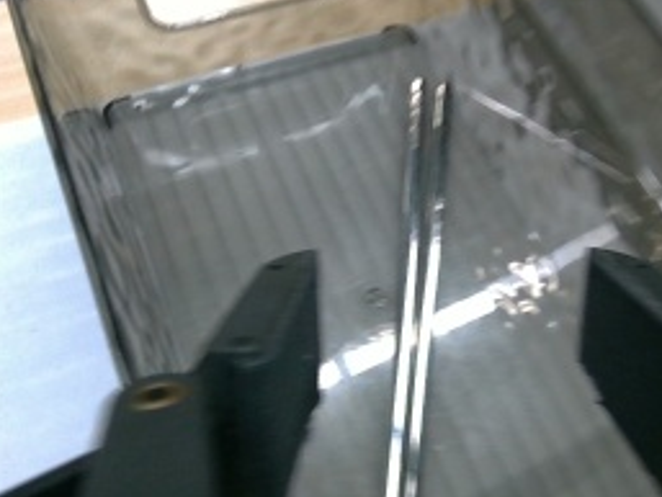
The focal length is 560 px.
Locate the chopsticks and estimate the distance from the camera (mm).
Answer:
(418, 330), 212 mm

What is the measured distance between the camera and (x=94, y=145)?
21.0 centimetres

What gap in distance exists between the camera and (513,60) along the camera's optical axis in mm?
200

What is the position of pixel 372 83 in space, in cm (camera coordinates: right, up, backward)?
(2.0, 7.8, -26.3)

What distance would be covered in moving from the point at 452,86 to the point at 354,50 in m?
0.052

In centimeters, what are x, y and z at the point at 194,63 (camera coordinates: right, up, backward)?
(-5.9, 8.2, -25.8)

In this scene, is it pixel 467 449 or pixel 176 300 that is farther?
pixel 176 300

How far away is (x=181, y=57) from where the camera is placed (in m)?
0.253

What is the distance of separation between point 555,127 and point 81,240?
0.498 feet

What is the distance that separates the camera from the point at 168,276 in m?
0.224

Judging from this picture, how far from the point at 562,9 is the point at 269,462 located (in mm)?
224

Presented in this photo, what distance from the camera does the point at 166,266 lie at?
8.91 inches

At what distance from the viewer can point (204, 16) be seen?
9.43 inches

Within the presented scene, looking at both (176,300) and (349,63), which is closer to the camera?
(176,300)

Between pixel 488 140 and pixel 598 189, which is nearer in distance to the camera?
pixel 598 189

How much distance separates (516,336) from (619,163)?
7.9cm

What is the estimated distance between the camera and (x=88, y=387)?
209 millimetres

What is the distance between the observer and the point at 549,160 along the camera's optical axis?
200mm
